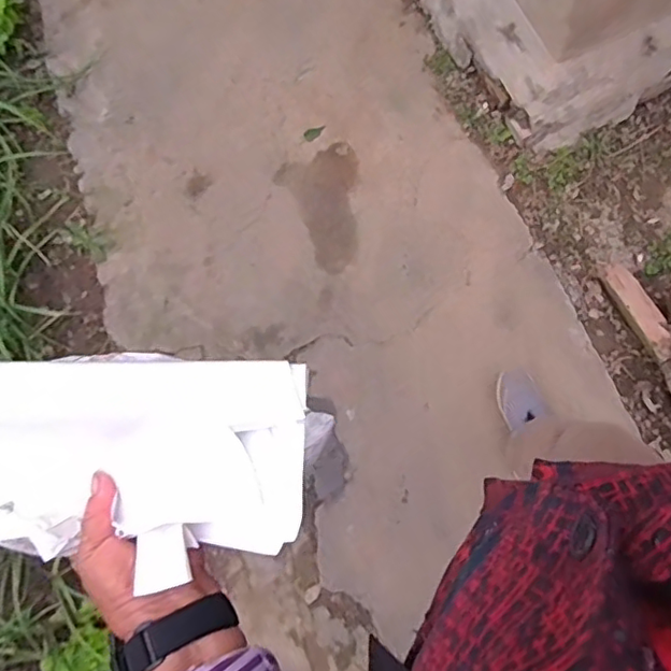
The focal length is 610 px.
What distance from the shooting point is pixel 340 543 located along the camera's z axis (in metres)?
1.246

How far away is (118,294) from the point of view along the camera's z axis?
4.648 ft

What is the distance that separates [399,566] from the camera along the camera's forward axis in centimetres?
121.5

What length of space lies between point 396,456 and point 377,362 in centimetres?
19.6

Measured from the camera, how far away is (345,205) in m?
1.395

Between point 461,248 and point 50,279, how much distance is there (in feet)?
2.972

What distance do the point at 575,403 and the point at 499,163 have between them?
56.9 cm

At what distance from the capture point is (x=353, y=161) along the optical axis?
1.420 metres

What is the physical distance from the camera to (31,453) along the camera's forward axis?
447 millimetres

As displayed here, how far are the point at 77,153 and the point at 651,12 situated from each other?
1313 mm

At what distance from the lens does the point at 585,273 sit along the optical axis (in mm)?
1284

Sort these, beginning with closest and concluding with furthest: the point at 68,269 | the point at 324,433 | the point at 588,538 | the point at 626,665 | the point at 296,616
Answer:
the point at 626,665 < the point at 588,538 < the point at 324,433 < the point at 296,616 < the point at 68,269

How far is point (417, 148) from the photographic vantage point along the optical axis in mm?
1406

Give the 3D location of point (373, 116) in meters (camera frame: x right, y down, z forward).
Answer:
(0.093, -0.524, 1.438)

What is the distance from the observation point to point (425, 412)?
125.2 cm

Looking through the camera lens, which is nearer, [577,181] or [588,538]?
[588,538]

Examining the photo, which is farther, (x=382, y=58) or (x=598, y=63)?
(x=382, y=58)

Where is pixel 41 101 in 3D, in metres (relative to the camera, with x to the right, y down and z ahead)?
(-0.690, -0.557, 1.513)

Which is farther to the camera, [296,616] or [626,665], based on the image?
[296,616]

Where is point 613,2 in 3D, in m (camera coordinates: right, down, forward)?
(0.546, -0.654, 1.116)

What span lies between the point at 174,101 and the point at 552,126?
89.5 centimetres

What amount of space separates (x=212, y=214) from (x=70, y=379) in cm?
104.0

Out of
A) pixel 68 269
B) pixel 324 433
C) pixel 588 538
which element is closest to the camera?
pixel 588 538
